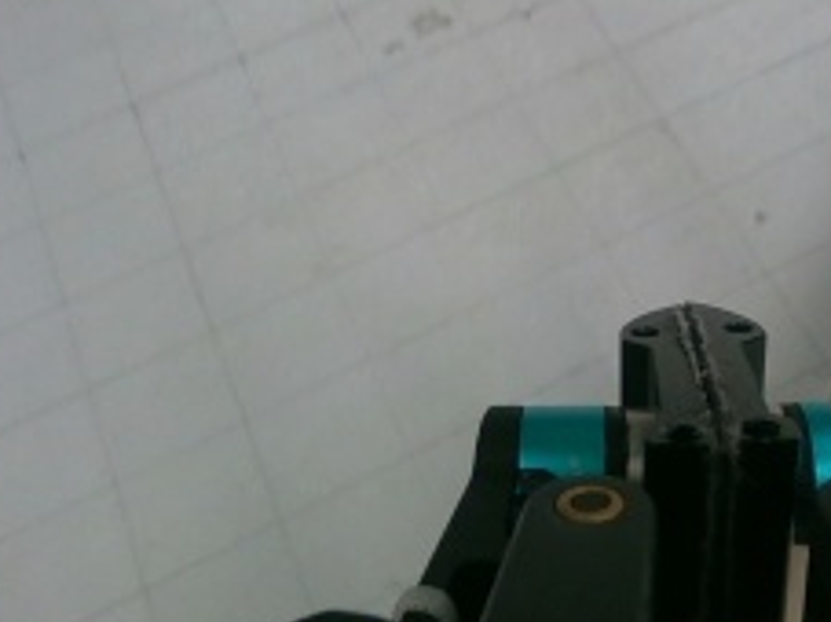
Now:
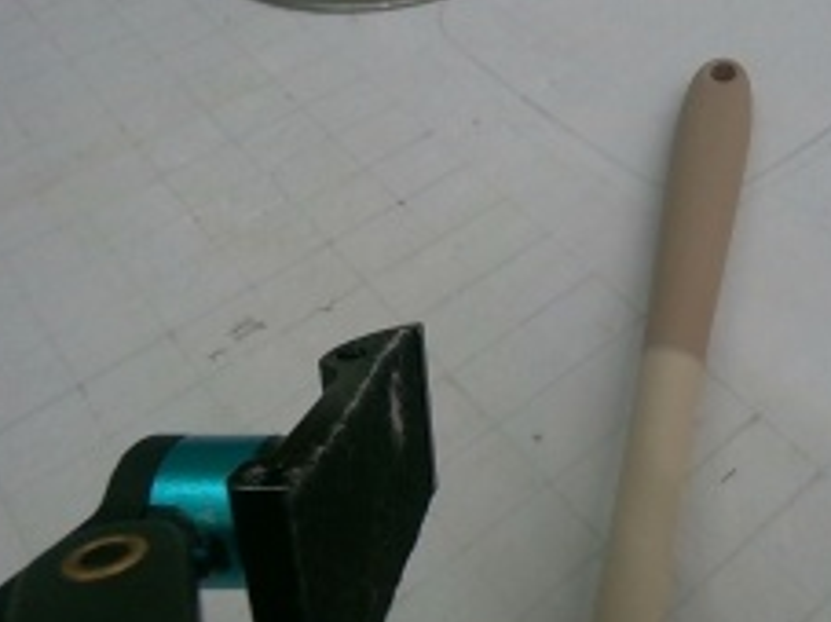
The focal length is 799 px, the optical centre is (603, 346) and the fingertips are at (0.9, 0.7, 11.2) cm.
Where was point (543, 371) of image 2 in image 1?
[781, 136]
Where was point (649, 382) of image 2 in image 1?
out of view
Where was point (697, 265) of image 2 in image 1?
out of view
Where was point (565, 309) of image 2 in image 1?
[819, 64]
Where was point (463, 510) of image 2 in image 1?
[655, 287]
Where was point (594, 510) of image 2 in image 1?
[822, 317]
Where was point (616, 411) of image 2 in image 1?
out of view
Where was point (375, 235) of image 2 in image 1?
out of view
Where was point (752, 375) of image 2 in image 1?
out of view
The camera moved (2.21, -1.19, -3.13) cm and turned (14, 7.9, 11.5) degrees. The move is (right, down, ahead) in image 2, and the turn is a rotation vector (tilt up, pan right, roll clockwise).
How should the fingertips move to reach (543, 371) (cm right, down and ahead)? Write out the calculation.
Match in image 1: (781, 136)
Lens distortion: small
With the camera's turn undone = (781, 136) rotated by (-14, -7.9, -11.5) degrees = (640, 318)
Disparity in x = 640 − 543 = 97 px
Pixels from centre = 640 − 603 = 37 px
Depth = (focal length × move right − pixels from centre × move ahead) ÷ disparity = (799 × 2.21 − 37 × (-3.13)) ÷ 97 = (1765.79 − (-115.81)) ÷ 97 = 1881.6 ÷ 97 = 19.4 cm
Right of the camera = (x − centre x) × depth ÷ focal length = (543 − 603) × 19.4 ÷ 799 = -1.5 cm
Down from the camera = (y − centre y) × depth ÷ focal length = (371 − 346) × 19.4 ÷ 799 = 0.6 cm
From the fingertips = (right, down, depth) − fingertips = (-1.5, 0.6, 19.4) − (0.9, 0.7, 11.2) = (-2.4, -0.1, 8.2) cm
Between the fingers? no
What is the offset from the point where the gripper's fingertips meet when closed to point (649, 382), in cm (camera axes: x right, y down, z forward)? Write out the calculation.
Match in image 1: out of view, so can't triangulate
Estimated depth ≈ 18.5 cm
Right of the camera = (x − centre x) × depth ÷ focal length = (649 − 603) × 18.5 ÷ 799 = 1.1 cm
Down from the camera = (y − centre y) × depth ÷ focal length = (382 − 346) × 18.5 ÷ 799 = 0.8 cm
From the fingertips = (right, down, depth) − fingertips = (1.1, 0.8, 18.5) − (0.9, 0.7, 11.2) = (0.2, 0.1, 7.3) cm
Between the fingers? no
